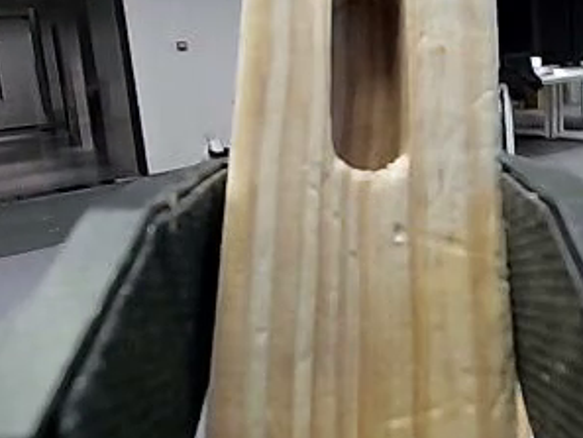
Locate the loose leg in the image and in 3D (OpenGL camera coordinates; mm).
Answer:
(366, 413), at (10, -24, -77)

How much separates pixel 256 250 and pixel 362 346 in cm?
1.8

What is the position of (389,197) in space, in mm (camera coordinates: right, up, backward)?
(13, 3, -80)

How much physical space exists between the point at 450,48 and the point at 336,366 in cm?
4.7

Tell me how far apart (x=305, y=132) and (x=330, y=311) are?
0.02 m

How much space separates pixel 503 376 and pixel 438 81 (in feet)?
0.14

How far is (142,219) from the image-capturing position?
7.4 cm

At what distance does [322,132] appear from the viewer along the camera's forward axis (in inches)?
3.21

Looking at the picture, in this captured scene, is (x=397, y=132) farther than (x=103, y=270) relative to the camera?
Yes

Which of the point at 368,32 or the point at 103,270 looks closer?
the point at 103,270

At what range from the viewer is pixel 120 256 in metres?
0.07

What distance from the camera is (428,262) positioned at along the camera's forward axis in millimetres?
78

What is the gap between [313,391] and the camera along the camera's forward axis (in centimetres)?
7.8

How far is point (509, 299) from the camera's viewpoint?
0.255 feet

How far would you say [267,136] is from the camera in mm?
82

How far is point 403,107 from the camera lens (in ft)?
0.27

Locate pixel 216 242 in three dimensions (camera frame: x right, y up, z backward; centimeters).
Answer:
(-1.0, -0.3, -8.8)
